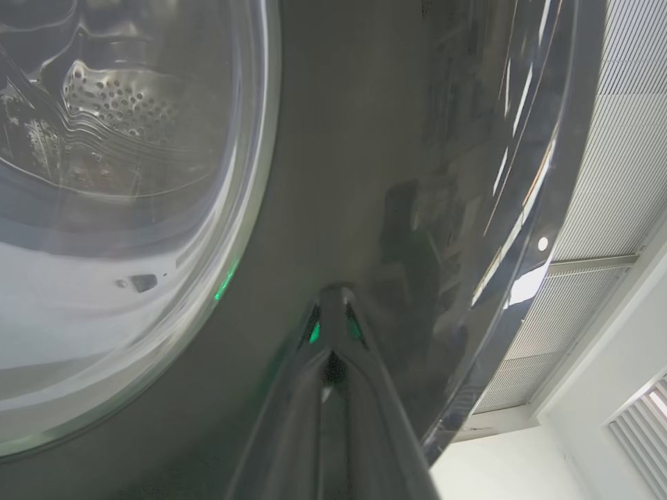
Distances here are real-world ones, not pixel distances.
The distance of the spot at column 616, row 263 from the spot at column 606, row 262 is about six centimetres.
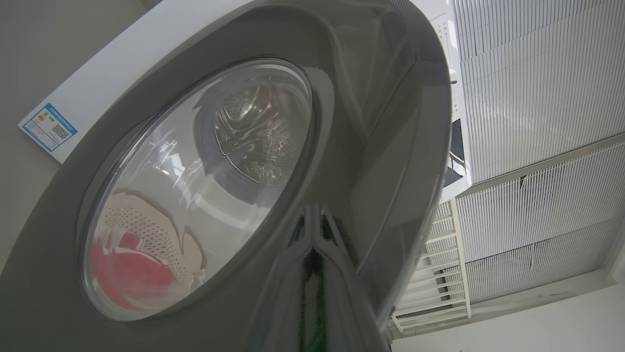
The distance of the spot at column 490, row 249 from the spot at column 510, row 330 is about eighty-nine centimetres.
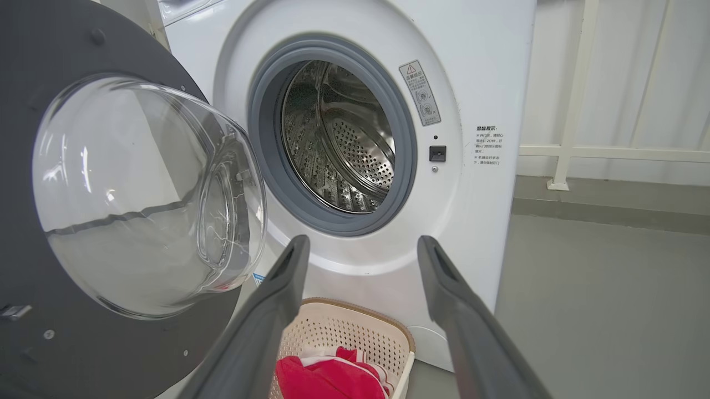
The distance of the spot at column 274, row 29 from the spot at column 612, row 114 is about one hundred thirty-one centimetres.
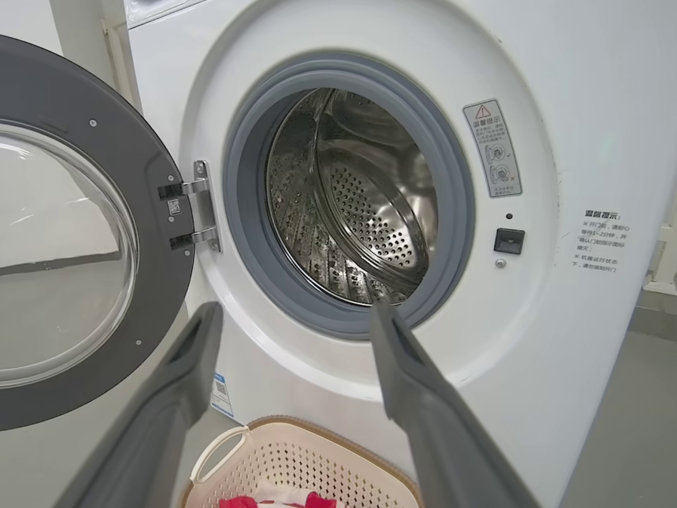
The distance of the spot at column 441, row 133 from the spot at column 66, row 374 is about fifty-five centimetres.
